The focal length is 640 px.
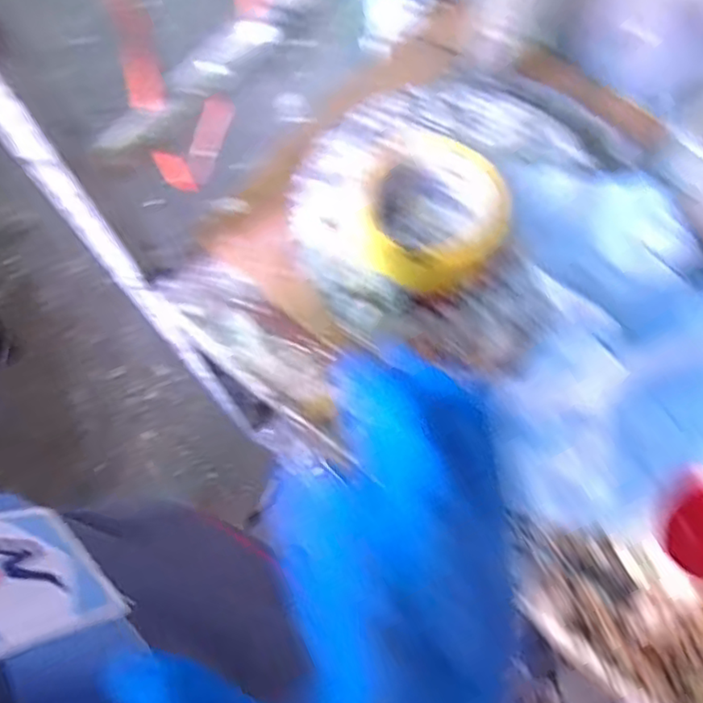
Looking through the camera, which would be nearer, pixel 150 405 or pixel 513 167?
pixel 513 167

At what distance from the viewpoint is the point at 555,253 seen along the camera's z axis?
0.43 metres

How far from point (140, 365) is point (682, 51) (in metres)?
1.23

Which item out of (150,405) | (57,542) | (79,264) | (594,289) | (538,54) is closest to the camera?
(57,542)

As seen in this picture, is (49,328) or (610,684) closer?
(610,684)

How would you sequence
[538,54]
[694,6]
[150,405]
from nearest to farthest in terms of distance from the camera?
[694,6], [538,54], [150,405]

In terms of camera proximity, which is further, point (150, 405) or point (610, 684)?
point (150, 405)

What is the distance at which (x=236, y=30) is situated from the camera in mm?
491

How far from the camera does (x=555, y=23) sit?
21.94 inches

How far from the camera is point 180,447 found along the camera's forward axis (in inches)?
54.68

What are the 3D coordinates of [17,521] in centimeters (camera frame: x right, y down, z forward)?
(-14.0, 7.1, 26.4)

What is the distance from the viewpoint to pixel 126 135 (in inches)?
18.47

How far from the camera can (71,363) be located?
1.51 metres

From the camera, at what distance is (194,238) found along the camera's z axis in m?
0.56

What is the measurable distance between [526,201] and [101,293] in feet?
4.27

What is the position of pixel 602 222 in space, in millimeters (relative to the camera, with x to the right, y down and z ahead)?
(167, -86, 431)

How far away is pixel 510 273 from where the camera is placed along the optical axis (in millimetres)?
445

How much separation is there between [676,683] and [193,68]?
1.794ft

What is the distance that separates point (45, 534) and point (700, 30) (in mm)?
548

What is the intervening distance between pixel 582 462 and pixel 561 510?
0.123 ft

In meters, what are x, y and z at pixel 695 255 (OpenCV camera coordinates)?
(0.233, -0.064, 0.440)

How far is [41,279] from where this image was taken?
158.7 centimetres

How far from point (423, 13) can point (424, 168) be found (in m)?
0.29
